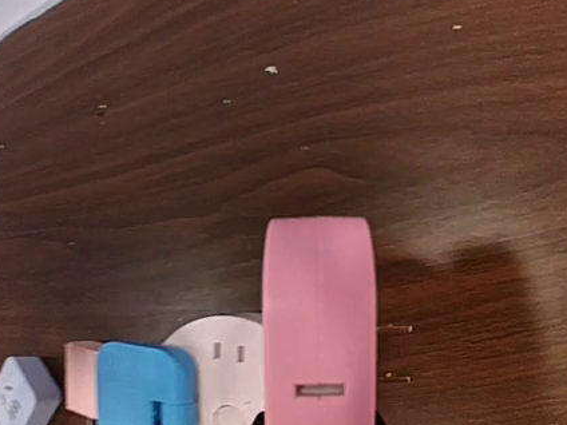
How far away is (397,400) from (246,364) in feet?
0.234

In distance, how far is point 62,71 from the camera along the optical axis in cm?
33.9

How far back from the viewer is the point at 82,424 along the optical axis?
270mm

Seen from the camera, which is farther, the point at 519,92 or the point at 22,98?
the point at 22,98

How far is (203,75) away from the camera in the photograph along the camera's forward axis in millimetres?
271

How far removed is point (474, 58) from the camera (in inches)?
8.02

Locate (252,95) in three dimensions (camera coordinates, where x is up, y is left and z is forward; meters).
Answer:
(0.067, 0.018, 0.253)

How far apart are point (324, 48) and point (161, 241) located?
0.477 ft

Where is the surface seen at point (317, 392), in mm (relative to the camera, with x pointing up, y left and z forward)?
(-26, -5, 63)

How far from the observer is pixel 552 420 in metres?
0.162

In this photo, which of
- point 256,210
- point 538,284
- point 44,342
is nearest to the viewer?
point 538,284

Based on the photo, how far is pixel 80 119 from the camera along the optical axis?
0.315 meters

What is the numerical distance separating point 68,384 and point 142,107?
184 millimetres

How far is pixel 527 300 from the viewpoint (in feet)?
0.582

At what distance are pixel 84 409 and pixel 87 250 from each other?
0.106 meters

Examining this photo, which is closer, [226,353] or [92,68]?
[226,353]

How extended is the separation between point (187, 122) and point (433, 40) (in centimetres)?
15.1

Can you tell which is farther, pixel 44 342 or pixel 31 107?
pixel 31 107

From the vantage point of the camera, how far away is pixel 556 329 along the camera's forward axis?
16.9 cm

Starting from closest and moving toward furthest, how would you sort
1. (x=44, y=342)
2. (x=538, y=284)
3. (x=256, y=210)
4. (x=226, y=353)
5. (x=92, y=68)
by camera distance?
1. (x=538, y=284)
2. (x=226, y=353)
3. (x=256, y=210)
4. (x=44, y=342)
5. (x=92, y=68)

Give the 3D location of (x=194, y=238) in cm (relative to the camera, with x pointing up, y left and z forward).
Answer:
(-1.5, 5.0, 25.3)

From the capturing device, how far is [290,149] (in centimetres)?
23.7
